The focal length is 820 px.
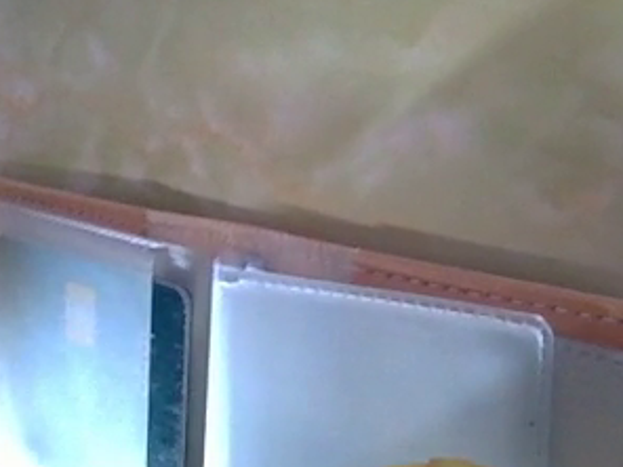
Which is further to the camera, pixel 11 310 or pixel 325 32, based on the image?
pixel 11 310

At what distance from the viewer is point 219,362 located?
14.2 cm

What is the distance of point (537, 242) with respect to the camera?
107mm

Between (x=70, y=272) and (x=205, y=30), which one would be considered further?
(x=70, y=272)

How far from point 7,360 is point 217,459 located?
0.062m

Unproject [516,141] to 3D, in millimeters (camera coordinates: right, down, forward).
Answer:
(27, -12, 107)

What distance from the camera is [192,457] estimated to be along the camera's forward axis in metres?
0.148

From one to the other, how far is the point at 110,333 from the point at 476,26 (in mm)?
91

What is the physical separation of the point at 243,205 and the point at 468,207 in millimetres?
42

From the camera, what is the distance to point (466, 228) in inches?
4.46

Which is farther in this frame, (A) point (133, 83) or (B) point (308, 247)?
(A) point (133, 83)

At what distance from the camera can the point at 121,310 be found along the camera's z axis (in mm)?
156

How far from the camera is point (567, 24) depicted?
101 millimetres

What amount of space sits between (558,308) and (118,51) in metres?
0.093

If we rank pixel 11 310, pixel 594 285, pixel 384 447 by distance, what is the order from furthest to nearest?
1. pixel 11 310
2. pixel 384 447
3. pixel 594 285

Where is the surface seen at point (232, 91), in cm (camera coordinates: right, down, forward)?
(-1.3, -2.4, 13.7)

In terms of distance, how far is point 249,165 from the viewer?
13.7 cm

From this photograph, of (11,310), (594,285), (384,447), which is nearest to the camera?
(594,285)

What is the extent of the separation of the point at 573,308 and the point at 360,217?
3.6 cm

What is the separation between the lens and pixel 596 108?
3.93 inches

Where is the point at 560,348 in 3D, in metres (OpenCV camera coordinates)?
(0.033, 0.015, 0.105)

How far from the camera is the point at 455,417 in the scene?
116 mm

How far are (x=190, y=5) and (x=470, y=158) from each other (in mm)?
59
